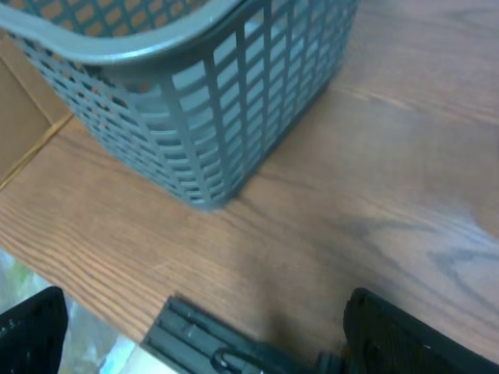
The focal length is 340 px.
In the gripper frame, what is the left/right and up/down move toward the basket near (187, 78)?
left 0.4 in / up 1.5 in
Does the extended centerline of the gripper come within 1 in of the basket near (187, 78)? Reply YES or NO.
NO
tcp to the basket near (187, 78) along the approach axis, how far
approx. 6.7 in
